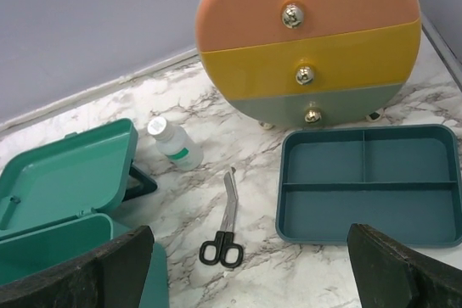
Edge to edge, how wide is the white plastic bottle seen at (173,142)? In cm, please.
Approx. 4.4 cm.
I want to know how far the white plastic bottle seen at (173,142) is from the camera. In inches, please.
Approx. 17.9 in.
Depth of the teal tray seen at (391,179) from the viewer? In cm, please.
Approx. 43.0 cm.
